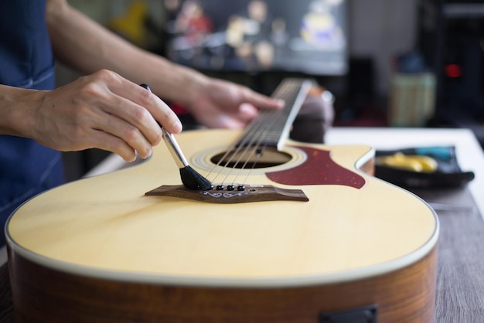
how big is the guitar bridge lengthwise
About 0.163 metres.

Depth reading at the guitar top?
About 0.726 metres.

